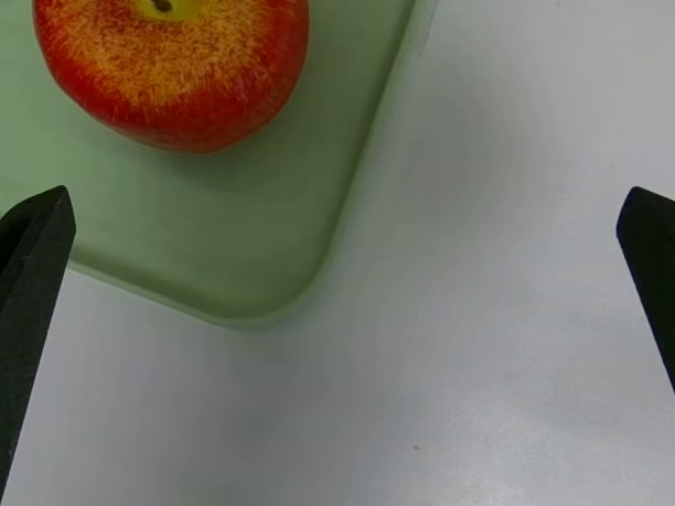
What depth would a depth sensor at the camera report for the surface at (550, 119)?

~244 millimeters

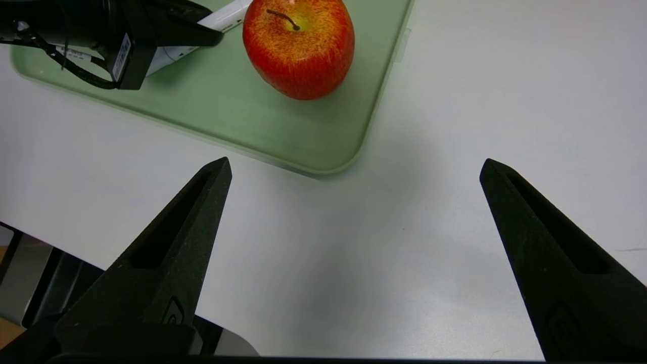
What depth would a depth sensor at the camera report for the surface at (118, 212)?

~301 millimeters

